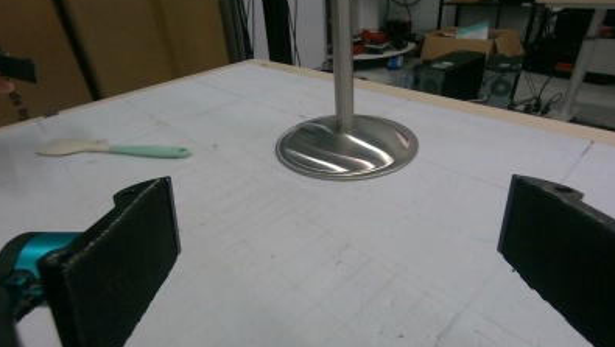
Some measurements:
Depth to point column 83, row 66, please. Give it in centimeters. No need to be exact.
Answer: Its depth is about 142 centimeters.
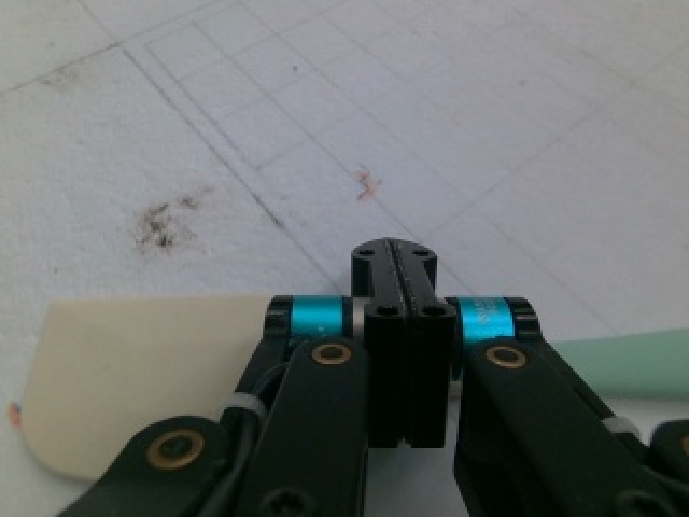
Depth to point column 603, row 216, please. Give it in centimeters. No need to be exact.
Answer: Its depth is about 13 centimeters.
